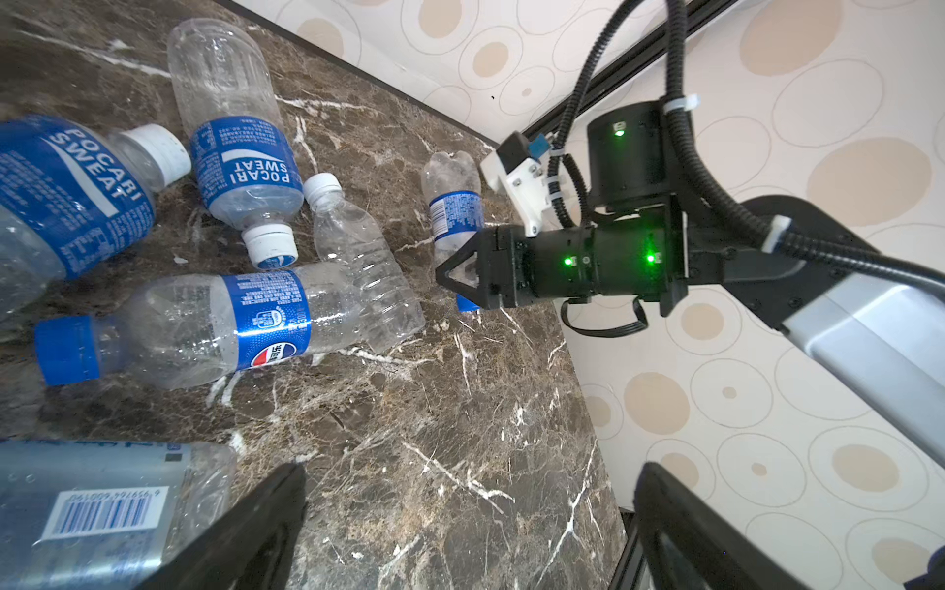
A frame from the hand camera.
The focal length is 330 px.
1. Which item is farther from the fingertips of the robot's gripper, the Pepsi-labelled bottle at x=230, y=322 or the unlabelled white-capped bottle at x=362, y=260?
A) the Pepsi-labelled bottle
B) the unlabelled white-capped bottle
B) the unlabelled white-capped bottle
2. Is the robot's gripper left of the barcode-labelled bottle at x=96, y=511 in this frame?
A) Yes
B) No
B) No
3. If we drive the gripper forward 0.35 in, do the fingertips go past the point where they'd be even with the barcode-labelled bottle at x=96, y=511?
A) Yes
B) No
B) No
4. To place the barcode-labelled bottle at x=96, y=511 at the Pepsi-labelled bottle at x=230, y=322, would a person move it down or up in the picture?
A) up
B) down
A) up
